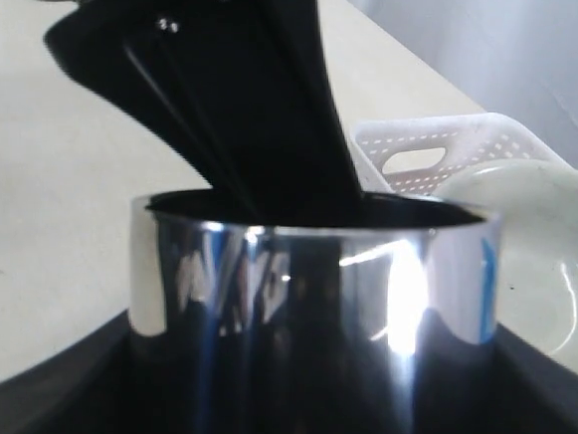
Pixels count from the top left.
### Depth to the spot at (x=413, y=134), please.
~29.4 cm

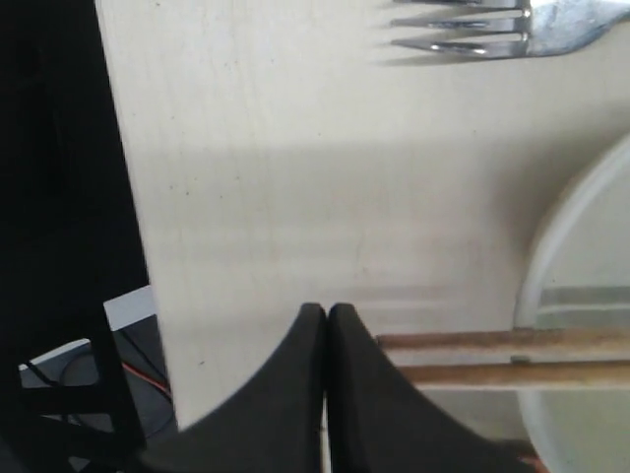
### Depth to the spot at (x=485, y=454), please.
~5.9 cm

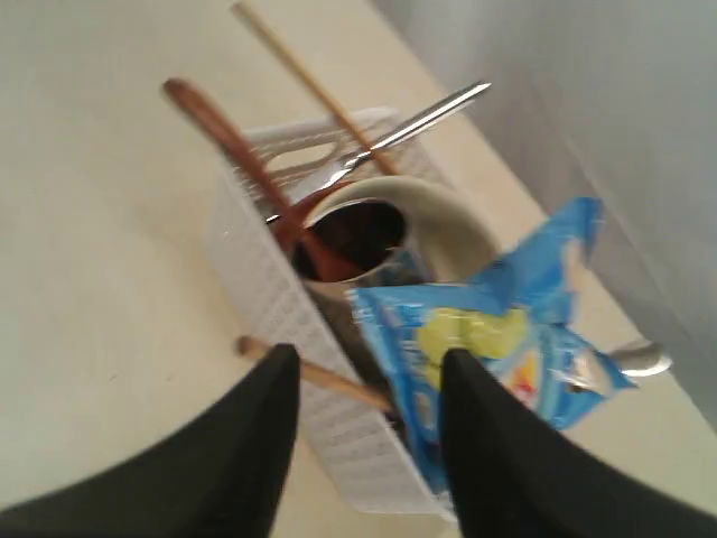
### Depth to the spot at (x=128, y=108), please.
~37.4 cm

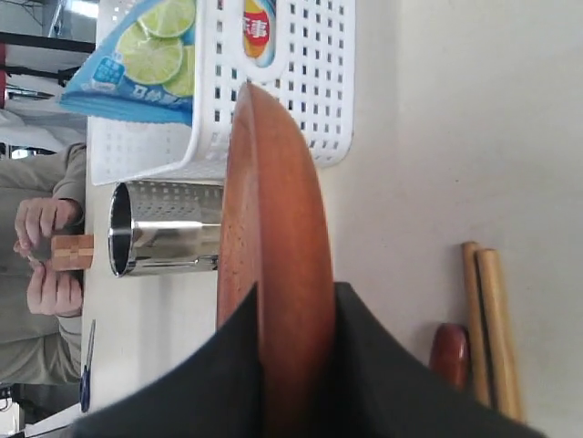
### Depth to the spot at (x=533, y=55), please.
~16.0 cm

